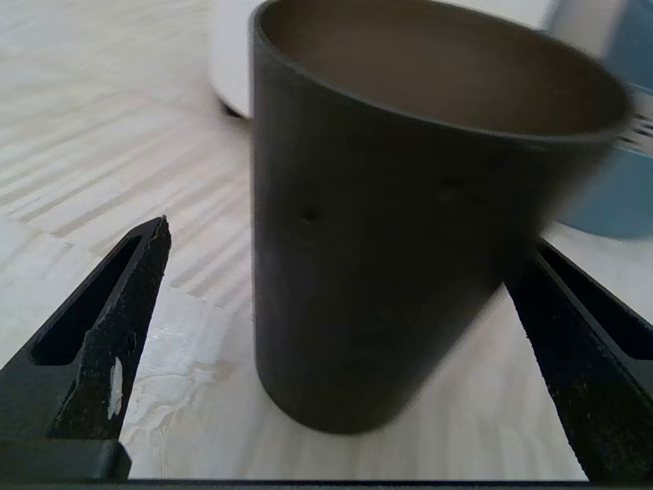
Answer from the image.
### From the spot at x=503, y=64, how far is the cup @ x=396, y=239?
7.0 cm

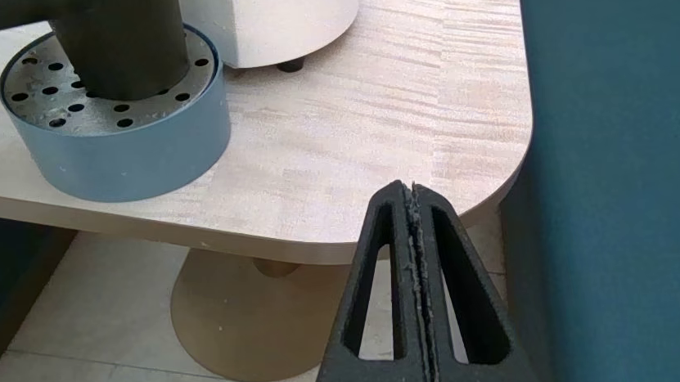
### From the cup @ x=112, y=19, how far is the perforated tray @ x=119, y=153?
6.4 cm

